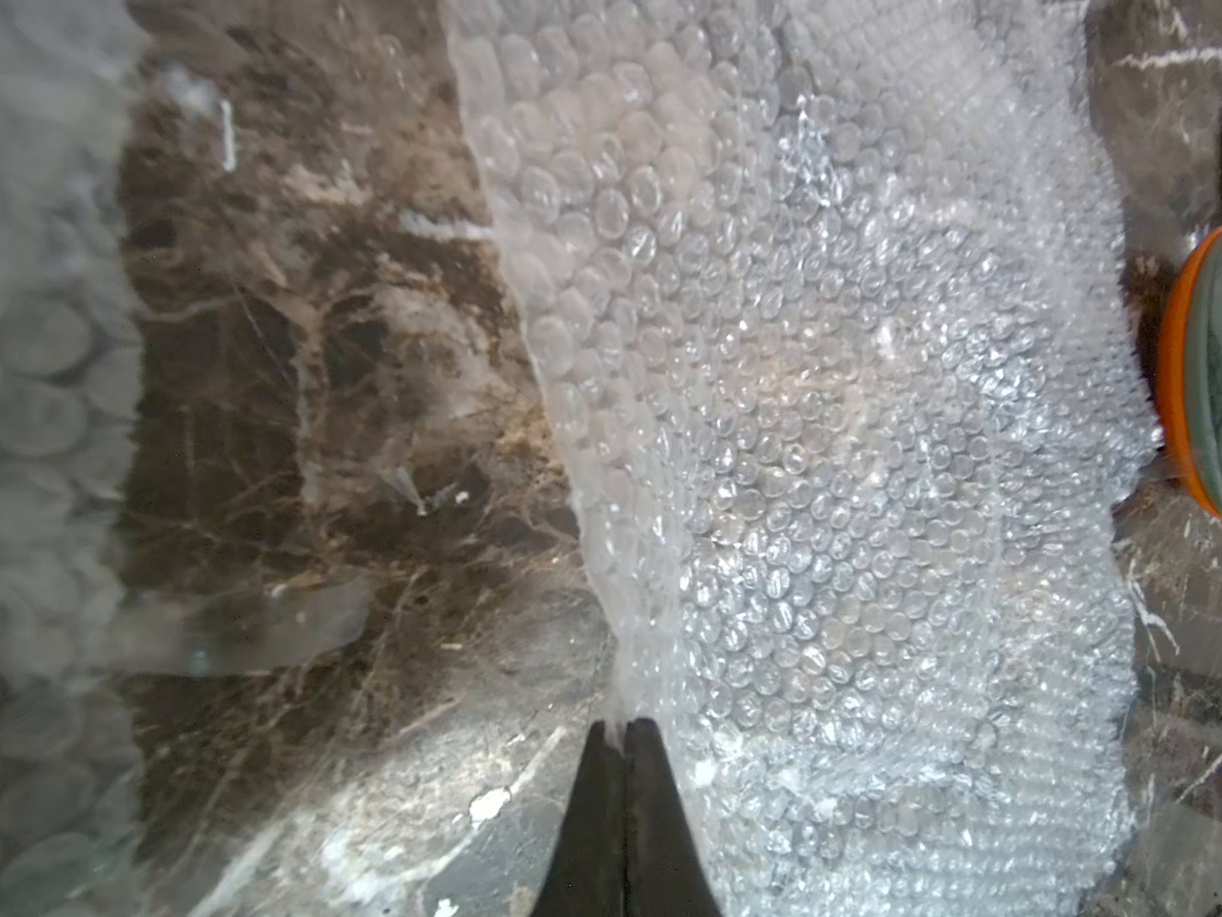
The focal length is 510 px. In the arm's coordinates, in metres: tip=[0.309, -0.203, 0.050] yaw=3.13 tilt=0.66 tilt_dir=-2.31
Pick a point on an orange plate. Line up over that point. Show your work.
Orange plate: pixel (1178, 307)
Going straight down, the gripper lands at: (548, 673)
Error right in the picture ≈ 0.320 m
Error up in the picture ≈ 0.120 m
Picture right, in the arm's axes = (cos(yaw), sin(yaw)) = (cos(3.13), sin(3.13)) = (-1.000, 0.012)
Picture up, in the arm's axes = (-sin(yaw), cos(yaw)) = (-0.012, -1.000)
Move = error right · picture right + error up · picture up = 0.320 · (-1.000, 0.012) + 0.120 · (-0.012, -1.000) = (-0.321, -0.116) m
New position = tip + move = (0.309, -0.203) + (-0.321, -0.116) = (-0.012, -0.319) m
Distance to move = √((-0.321)² + (-0.116)²) = 0.341 m
Lined up to begin with (within 0.02 m)? 0.341 ≥ 0.02, so no
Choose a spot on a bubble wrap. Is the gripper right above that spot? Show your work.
Bubble wrap: pixel (806, 199)
Going straight down, the gripper lands at: (548, 673)
Error right in the picture ≈ 0.080 m
Error up in the picture ≈ 0.124 m
Picture right, in the arm's axes = (cos(yaw), sin(yaw)) = (cos(3.13), sin(3.13)) = (-1.000, 0.012)
Picture up, in the arm's axes = (-sin(yaw), cos(yaw)) = (-0.012, -1.000)
Move = error right · picture right + error up · picture up = 0.080 · (-1.000, 0.012) + 0.124 · (-0.012, -1.000) = (-0.081, -0.123) m
New position = tip + move = (0.309, -0.203) + (-0.081, -0.123) = (0.228, -0.326) m
Distance to move = √((-0.081)² + (-0.123)²) = 0.147 m
Lined up (within 0.02 m)? 0.147 ≥ 0.02, so no
